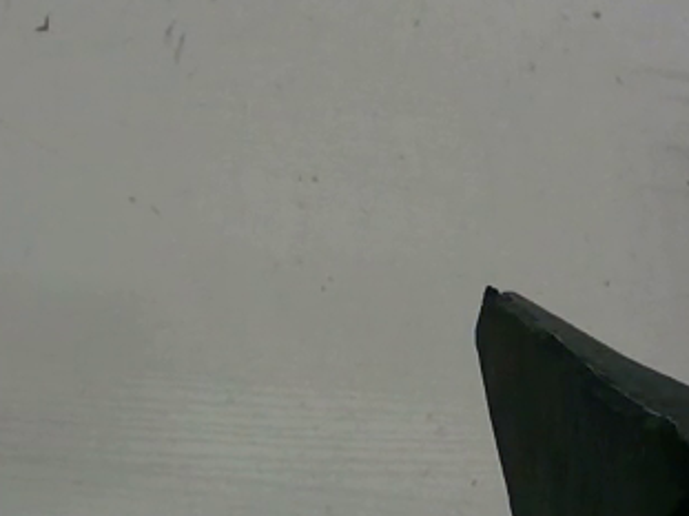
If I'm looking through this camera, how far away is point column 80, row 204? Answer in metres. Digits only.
0.397
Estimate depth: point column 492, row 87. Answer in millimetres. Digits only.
504
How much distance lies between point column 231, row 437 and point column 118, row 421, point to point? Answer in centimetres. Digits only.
5.0
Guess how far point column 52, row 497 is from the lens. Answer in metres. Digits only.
0.352
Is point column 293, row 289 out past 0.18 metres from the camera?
yes
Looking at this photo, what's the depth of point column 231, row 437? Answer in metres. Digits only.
0.386
